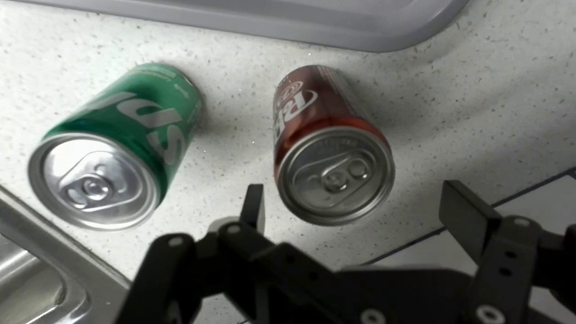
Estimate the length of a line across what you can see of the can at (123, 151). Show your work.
Actual span ≈ 5.7 cm
Endpoints: (87, 102), (161, 201)
Span in pixels = √((161 − 87)² + (201 − 102)²) = 124 px
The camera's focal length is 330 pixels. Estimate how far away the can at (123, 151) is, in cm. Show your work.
Distance = focal length × actual span / span in pixels = 330 × 5.7 / 124 = 15.2 cm
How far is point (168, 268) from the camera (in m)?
0.093
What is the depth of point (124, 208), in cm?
15.1
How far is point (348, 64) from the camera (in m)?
0.228
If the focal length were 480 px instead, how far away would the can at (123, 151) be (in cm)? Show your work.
Distance = focal length × actual span / span in pixels = 480 × 5.7 / 124 = 22.1 cm
